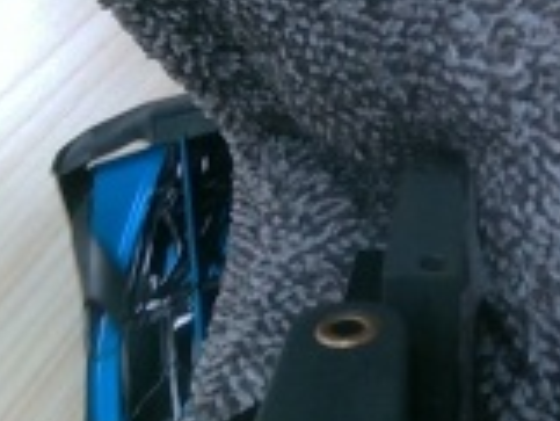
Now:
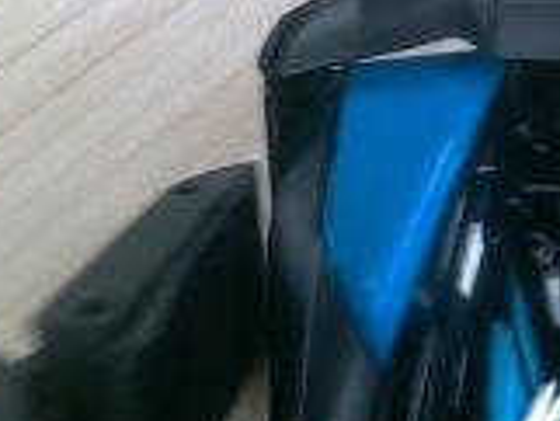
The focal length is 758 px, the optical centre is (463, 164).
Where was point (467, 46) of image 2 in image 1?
[144, 145]
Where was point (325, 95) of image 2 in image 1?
[85, 181]
